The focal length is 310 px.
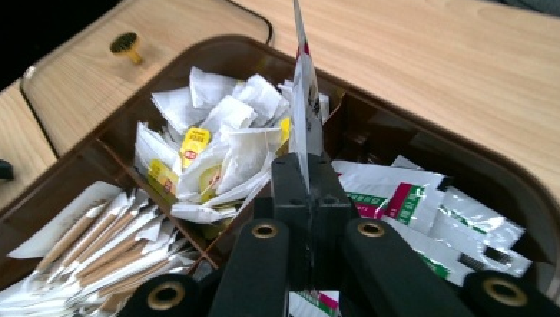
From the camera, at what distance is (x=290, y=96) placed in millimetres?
221

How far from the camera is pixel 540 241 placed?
140 millimetres

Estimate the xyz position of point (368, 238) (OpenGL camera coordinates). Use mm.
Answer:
(19, -17, -68)

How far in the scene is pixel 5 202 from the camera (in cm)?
29.0

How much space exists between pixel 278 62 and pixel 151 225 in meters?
0.141

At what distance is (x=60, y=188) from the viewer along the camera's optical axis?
0.211m

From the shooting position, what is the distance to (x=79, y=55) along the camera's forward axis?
1.253 ft

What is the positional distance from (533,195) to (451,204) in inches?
1.39

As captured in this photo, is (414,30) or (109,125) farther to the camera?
(414,30)

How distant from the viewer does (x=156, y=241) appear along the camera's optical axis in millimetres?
189

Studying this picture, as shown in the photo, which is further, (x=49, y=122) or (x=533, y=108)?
(x=49, y=122)

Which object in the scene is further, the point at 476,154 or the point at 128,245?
the point at 128,245

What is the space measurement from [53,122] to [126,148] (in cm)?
16.2

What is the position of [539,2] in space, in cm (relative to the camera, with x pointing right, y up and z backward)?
(88.1, 53.1, -107.4)

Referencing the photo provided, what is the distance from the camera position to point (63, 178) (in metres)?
0.210

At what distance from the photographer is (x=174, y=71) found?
238mm

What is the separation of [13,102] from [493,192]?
0.484 metres

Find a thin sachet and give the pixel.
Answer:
[300, 92]
